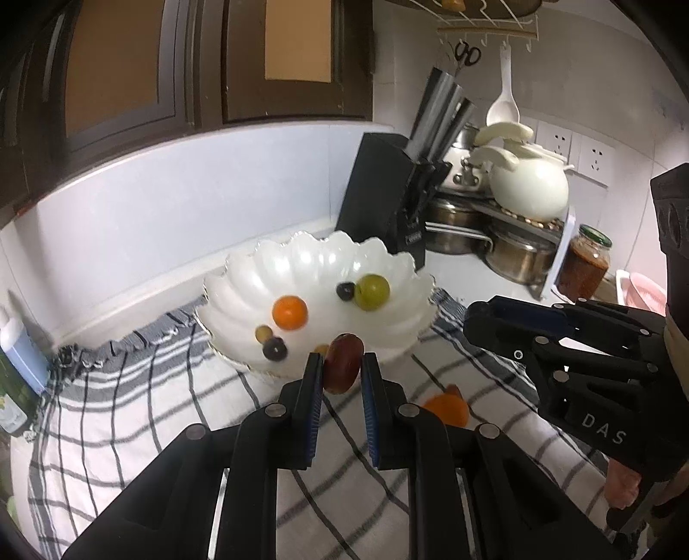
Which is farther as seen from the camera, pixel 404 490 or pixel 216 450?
pixel 404 490

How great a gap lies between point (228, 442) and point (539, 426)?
1.002 feet

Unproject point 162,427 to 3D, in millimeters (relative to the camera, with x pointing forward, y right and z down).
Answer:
(208, -192, 144)

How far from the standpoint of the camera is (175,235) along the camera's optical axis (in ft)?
1.094

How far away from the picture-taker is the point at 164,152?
264 mm

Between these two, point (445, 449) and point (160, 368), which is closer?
point (445, 449)

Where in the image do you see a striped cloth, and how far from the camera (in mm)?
[129,409], 215 mm

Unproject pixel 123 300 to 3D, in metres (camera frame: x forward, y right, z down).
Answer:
(0.304, -0.335, 0.012)

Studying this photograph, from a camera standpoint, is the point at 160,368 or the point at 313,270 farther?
the point at 313,270

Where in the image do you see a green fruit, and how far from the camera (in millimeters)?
(372,292), 338 millimeters

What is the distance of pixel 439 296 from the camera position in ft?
1.298

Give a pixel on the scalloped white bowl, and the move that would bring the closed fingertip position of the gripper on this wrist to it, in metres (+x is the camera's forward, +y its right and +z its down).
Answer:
(241, 293), offset (0.222, -0.139, -0.034)

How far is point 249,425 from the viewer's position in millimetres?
70

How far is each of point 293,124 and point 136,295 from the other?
0.375 metres

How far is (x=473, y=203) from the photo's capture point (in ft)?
1.373

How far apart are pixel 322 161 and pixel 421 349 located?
36.7cm

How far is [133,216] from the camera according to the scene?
27.3cm

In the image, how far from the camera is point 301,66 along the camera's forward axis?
384 millimetres

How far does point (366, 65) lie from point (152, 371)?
72.1 cm

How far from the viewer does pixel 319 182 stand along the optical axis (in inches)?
18.42

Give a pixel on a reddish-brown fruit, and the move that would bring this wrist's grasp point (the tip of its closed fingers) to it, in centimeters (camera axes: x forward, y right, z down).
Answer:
(342, 364), offset (-1.4, 0.1, -0.3)

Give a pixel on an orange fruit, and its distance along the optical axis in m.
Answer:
(290, 312), 0.313 m
